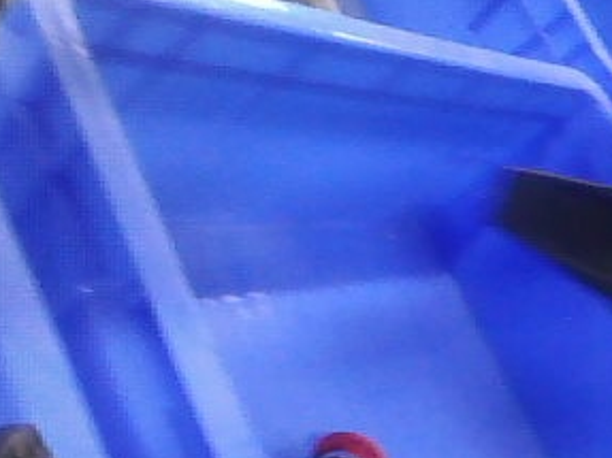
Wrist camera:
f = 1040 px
Would you say the point at x=314, y=24 is behind the point at x=461, y=401, depth-wise, from the camera's view?
Answer: no
Can you tell how far the point at x=207, y=412 is from the camera?
Answer: The camera is 27.9 centimetres from the point at x=207, y=412.
Estimate the camera's range to the point at x=244, y=58.
Answer: I'd say 42.6 centimetres.
How far from the camera would you say the point at x=160, y=309 is?
Answer: Close to 28.8 centimetres.
What's the straight distance from the point at x=160, y=309 over to the point at x=30, y=50?
Answer: I get 9.3 centimetres.
Let me know the depth of the point at x=90, y=113.
Answer: I'd estimate 31.1 centimetres.
How far away from the viewer does the point at x=30, y=50 sit?
Answer: 32.3 centimetres.
